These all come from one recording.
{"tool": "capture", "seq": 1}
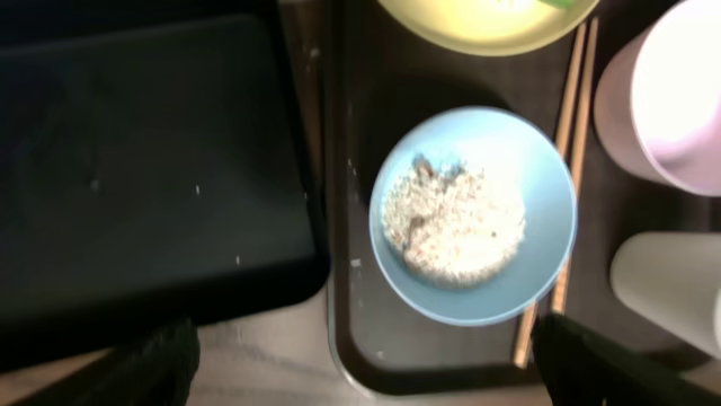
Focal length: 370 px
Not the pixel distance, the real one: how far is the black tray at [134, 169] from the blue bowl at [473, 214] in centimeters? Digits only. 21.5
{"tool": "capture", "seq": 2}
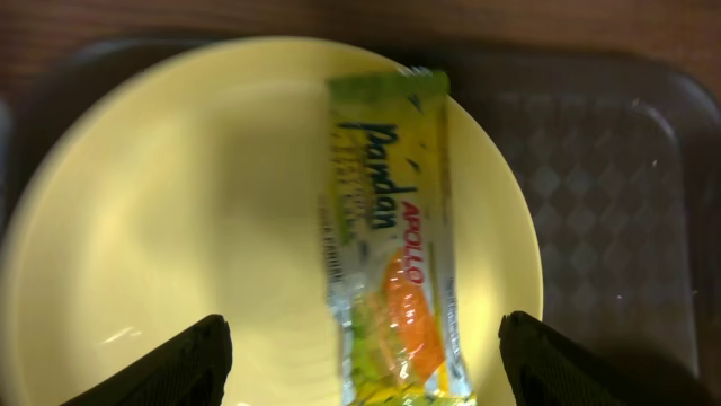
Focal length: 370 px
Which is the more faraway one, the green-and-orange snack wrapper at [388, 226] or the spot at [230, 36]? spot at [230, 36]
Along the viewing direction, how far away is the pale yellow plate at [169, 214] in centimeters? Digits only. 13.8
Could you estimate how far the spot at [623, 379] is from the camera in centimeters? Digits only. 6.1
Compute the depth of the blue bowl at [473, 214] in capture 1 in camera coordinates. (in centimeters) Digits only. 23.8
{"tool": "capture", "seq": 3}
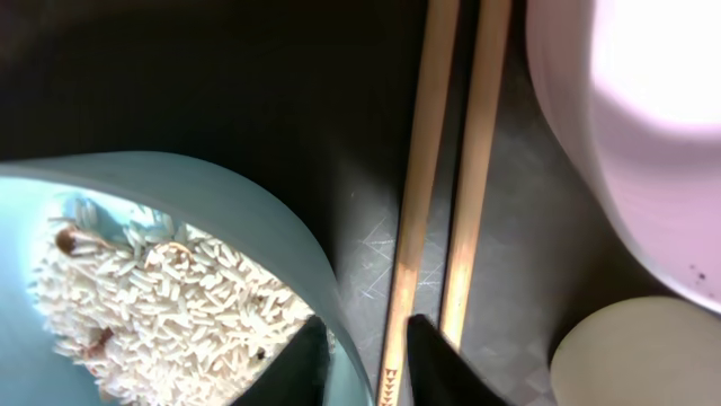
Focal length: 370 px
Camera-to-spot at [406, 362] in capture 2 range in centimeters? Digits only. 13.2
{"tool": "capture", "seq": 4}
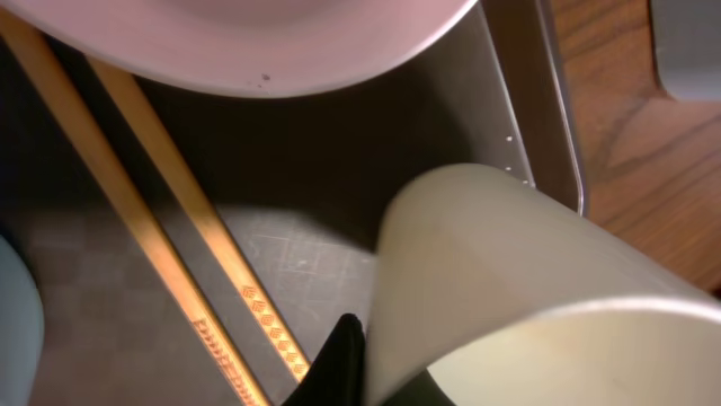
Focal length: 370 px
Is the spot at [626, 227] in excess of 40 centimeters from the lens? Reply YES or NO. NO
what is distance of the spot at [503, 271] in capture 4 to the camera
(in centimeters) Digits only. 7.2
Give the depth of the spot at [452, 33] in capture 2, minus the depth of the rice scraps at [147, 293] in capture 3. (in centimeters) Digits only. 6.5
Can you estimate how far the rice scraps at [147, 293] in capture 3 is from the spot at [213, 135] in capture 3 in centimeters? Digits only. 4.8
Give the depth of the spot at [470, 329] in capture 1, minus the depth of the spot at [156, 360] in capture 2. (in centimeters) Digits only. 18.9
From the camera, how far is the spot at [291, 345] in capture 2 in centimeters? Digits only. 14.6
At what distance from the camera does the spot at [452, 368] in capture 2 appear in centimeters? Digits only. 14.0
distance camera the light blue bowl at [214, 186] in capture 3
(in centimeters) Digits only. 8.4
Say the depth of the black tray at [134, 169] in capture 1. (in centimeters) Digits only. 22.4
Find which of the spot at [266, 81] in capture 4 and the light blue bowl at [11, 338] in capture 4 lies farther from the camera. light blue bowl at [11, 338] in capture 4
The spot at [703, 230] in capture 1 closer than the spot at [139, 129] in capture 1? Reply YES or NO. NO
